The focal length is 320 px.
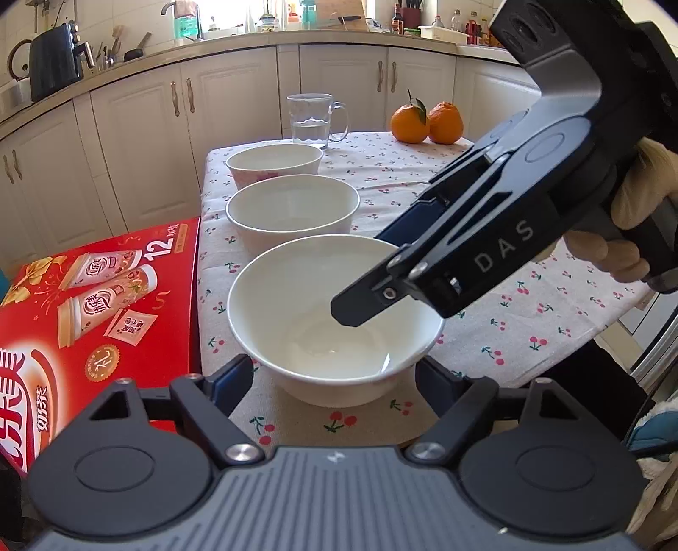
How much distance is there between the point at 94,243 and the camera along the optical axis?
0.354 m

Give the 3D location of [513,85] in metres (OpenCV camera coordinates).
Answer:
(0.708, -0.795, 0.925)

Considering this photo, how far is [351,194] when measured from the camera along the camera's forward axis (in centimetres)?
26.4

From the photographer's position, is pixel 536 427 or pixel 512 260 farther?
pixel 512 260

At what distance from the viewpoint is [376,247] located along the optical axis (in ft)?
0.620

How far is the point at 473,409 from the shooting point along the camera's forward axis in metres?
0.076

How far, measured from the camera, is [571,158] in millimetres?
63

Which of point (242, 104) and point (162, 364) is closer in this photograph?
point (162, 364)

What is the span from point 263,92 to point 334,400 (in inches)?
48.83

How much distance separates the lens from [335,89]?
3.680 ft

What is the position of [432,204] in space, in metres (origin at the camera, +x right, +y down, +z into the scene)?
(0.059, -0.049, 0.182)

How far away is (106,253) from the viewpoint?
0.337m

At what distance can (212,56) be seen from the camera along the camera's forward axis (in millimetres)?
872

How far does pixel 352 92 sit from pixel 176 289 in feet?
3.967

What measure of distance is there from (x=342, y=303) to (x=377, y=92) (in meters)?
1.354

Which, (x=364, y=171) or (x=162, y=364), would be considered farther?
(x=364, y=171)

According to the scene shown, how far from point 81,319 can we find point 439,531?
0.354m

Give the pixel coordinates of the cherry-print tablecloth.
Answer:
(530, 322)
